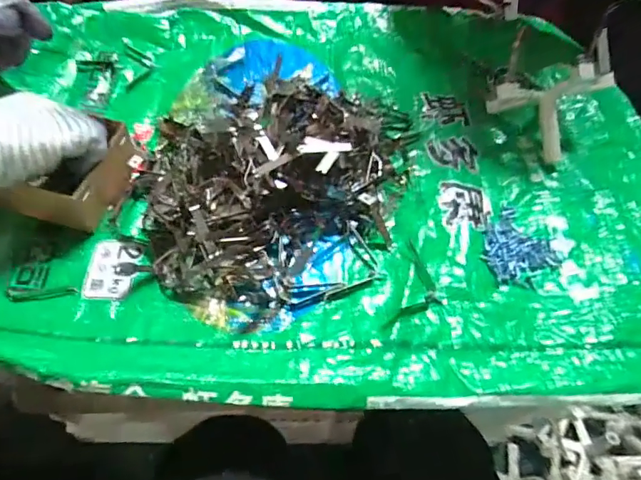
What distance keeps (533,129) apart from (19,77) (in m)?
0.567

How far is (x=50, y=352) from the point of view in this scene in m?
0.326

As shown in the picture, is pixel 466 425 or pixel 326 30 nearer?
pixel 466 425

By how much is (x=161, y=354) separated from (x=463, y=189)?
0.308 metres

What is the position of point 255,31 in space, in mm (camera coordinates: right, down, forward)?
(-82, -260, 565)

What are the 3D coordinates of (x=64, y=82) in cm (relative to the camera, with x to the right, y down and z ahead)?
(-29.7, -18.2, 50.9)

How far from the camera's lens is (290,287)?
0.390 meters

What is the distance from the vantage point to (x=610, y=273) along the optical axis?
0.409 metres

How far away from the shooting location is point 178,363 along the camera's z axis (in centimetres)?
33.8

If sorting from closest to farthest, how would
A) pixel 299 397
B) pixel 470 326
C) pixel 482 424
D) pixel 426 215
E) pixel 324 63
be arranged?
pixel 299 397 < pixel 470 326 < pixel 426 215 < pixel 324 63 < pixel 482 424

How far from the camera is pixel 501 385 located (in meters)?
0.348

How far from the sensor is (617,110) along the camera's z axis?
532mm

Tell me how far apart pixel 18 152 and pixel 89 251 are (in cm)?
10.7

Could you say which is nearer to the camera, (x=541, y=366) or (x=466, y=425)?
(x=541, y=366)

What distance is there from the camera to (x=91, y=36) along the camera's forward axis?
0.522m

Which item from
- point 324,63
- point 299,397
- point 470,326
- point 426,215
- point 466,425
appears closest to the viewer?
point 299,397

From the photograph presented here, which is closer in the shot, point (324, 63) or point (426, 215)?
point (426, 215)

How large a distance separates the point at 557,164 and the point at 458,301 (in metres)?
0.201

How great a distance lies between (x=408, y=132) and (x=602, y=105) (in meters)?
0.217

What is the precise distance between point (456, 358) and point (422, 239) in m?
0.108

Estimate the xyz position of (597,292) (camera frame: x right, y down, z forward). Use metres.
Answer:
(0.229, 0.044, 0.400)

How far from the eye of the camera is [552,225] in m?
0.437

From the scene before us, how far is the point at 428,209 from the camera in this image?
433mm
